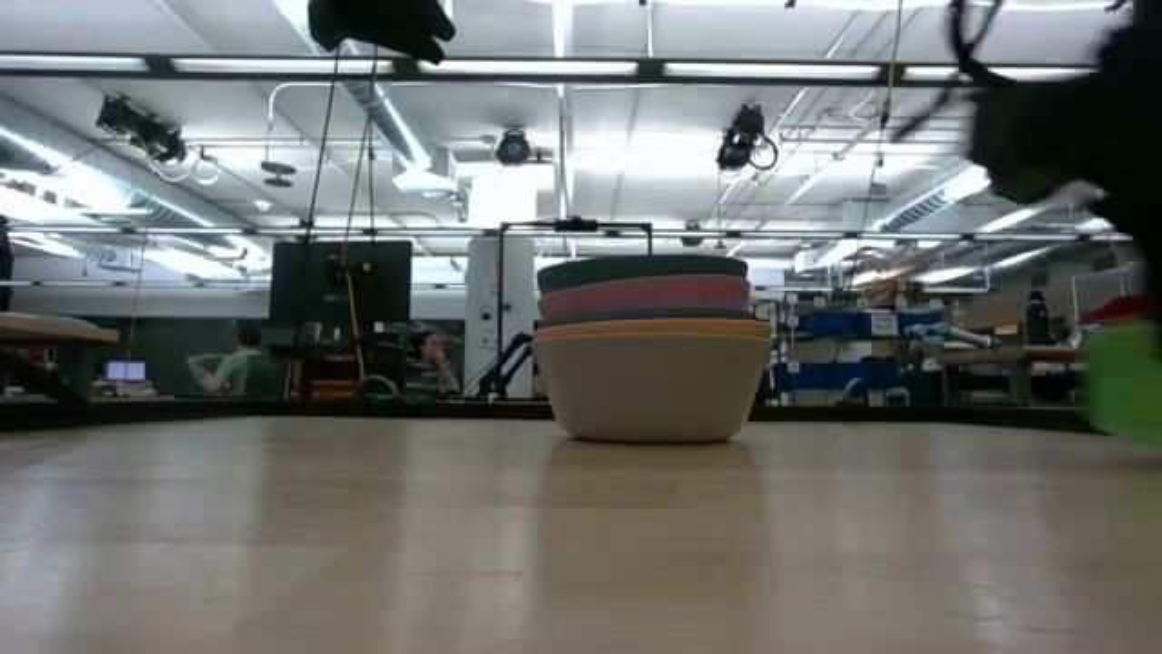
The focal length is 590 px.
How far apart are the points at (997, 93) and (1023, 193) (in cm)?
5.8
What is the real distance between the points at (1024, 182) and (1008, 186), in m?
0.007
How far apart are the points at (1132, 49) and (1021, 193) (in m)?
0.073
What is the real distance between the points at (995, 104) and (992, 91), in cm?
0.7
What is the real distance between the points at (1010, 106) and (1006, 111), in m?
0.003
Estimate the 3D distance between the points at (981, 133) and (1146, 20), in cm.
6.8
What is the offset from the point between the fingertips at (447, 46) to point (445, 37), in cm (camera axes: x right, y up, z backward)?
0.4, -0.5, 2.5
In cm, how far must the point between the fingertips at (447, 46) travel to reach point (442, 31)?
2.7
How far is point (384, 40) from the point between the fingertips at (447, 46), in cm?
4.9
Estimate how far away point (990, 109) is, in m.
0.284
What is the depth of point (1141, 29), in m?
0.250
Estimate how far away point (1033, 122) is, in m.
0.219
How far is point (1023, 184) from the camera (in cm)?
29.8
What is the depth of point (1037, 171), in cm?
23.6
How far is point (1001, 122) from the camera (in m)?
0.278
